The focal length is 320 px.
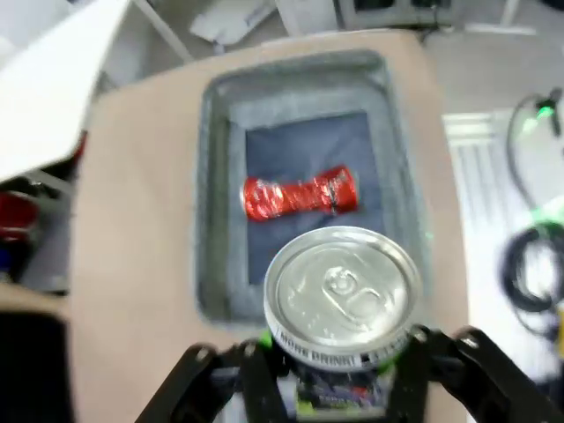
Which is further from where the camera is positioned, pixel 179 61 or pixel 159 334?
pixel 179 61

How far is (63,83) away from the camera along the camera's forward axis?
0.630m

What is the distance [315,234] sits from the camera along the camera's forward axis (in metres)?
0.122

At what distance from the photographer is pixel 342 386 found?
9.6cm

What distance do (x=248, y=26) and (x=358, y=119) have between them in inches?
62.46

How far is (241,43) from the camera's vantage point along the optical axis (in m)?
1.620

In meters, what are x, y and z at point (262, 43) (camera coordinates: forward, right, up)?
(1.585, -0.111, 0.952)

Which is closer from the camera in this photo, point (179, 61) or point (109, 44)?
point (109, 44)

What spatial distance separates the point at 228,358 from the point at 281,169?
30.5 cm

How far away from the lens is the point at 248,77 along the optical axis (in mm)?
361

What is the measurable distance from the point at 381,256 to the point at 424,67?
1.285 feet

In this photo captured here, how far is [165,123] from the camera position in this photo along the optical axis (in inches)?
18.68

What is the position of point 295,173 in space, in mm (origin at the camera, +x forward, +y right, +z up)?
(385, 16, 52)

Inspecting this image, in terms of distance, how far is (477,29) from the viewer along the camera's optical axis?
124.0 centimetres

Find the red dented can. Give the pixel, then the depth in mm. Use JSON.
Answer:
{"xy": [300, 196], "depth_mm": 333}

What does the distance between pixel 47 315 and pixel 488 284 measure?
86.8 cm

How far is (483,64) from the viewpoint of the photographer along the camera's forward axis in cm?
119.1

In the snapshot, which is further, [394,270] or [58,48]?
[58,48]
